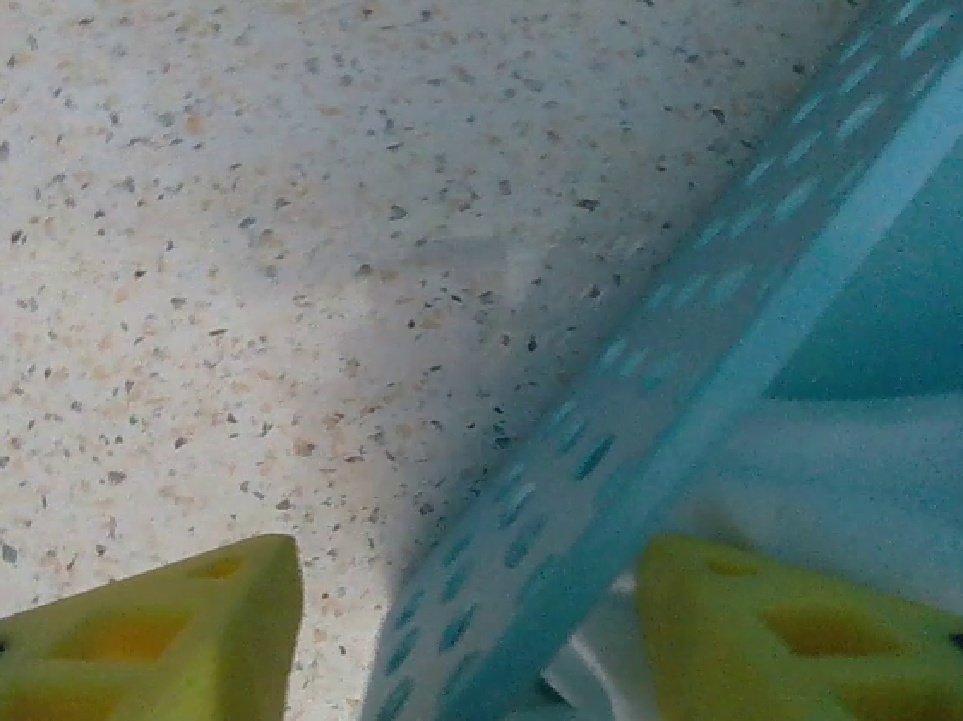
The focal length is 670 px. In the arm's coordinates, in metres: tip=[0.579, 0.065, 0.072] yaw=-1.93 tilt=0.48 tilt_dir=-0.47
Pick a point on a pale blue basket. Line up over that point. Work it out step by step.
Pale blue basket: at (850, 256)
Spot straight below the gripper: (468, 567)
Offset right in the image ≈ 0.039 m
Offset up in the image ≈ 0.040 m
Image right, in the arm's axes = (cos(yaw), sin(yaw)) = (cos(-1.93), sin(-1.93)) = (-0.352, -0.936)
Image up, in the arm's axes = (-sin(yaw), cos(yaw)) = (0.936, -0.352)
Move = offset right × image right + offset up × image up = 0.039 × (-0.352, -0.936) + 0.040 × (0.936, -0.352) = (0.024, -0.051) m
Target = tip + move = (0.579, 0.065) + (0.024, -0.051) = (0.603, 0.014) m
Length of the move = √(0.024² + (-0.051)²) = 0.056 m
Already lined up (within 0.02 m)? 0.056 ≥ 0.02, so no
